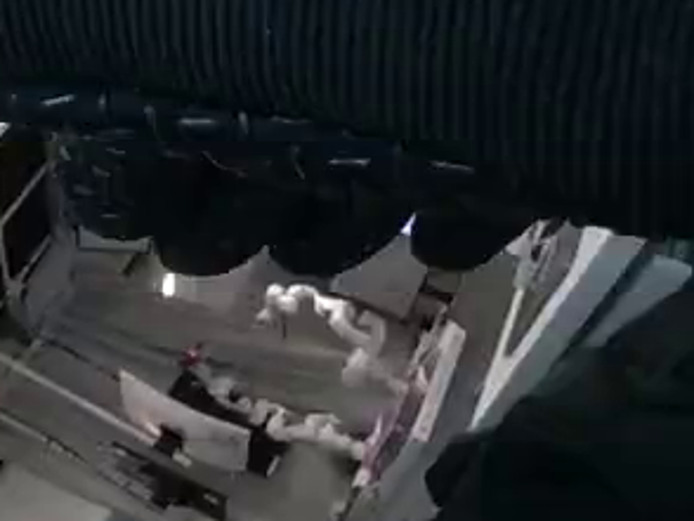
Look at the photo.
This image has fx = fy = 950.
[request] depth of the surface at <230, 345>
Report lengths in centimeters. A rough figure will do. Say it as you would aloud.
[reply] Five hundred thirty-one centimetres
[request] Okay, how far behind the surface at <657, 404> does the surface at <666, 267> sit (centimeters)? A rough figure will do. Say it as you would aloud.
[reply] Thirty-one centimetres
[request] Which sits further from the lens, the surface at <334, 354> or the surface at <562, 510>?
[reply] The surface at <334, 354>
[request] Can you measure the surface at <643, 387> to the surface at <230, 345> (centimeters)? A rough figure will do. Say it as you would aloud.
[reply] Four hundred seventeen centimetres
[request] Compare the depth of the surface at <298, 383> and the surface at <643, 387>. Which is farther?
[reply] The surface at <298, 383>
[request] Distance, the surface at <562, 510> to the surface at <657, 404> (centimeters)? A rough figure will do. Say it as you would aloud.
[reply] Twenty centimetres
